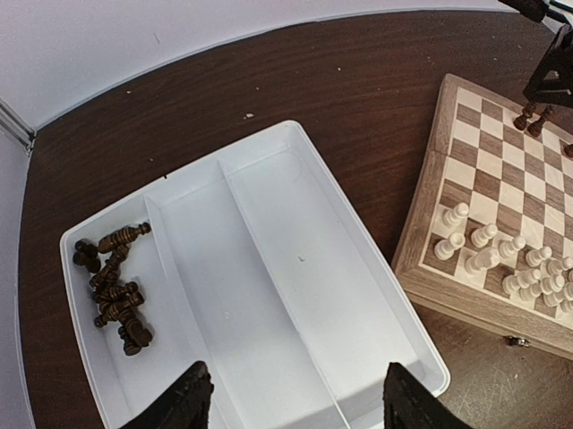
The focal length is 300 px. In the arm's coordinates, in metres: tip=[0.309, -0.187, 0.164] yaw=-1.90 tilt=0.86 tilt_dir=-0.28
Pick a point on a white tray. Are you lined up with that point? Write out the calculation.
White tray: pixel (261, 273)
Spot straight below the gripper: (307, 364)
Offset right in the image: about -0.040 m
Offset up in the image: about 0.079 m
Image right, in the arm's axes = (cos(yaw), sin(yaw)) = (cos(-1.90), sin(-1.90)) = (-0.323, -0.946)
Image up, in the arm's axes = (-sin(yaw), cos(yaw)) = (0.946, -0.323)
Move = offset right * image right + offset up * image up = -0.040 * (-0.323, -0.946) + 0.079 * (0.946, -0.323) = (0.088, 0.012) m
New position = tip + move = (0.309, -0.187) + (0.088, 0.012) = (0.397, -0.175) m
Distance to move = sqrt(0.088^2 + 0.012^2) = 0.089 m
Lined up (within 0.02 m)? 0.089 >= 0.02, so no
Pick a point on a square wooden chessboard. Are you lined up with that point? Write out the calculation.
Square wooden chessboard: pixel (512, 176)
Spot straight below the gripper: (307, 364)
Offset right in the image: about 0.220 m
Offset up in the image: about 0.164 m
Image right, in the arm's axes = (cos(yaw), sin(yaw)) = (cos(-1.90), sin(-1.90)) = (-0.323, -0.946)
Image up, in the arm's axes = (-sin(yaw), cos(yaw)) = (0.946, -0.323)
Move = offset right * image right + offset up * image up = 0.220 * (-0.323, -0.946) + 0.164 * (0.946, -0.323) = (0.084, -0.261) m
New position = tip + move = (0.309, -0.187) + (0.084, -0.261) = (0.393, -0.448) m
Distance to move = sqrt(0.084^2 + (-0.261)^2) = 0.274 m
Lined up (within 0.02 m)? 0.274 >= 0.02, so no
